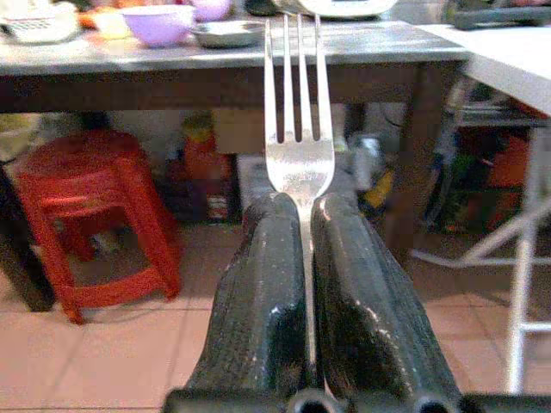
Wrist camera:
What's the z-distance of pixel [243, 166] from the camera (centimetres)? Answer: 120.5 centimetres.
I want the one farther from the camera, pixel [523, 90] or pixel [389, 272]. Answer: Pixel [523, 90].
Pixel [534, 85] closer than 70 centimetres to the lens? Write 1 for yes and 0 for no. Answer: 1
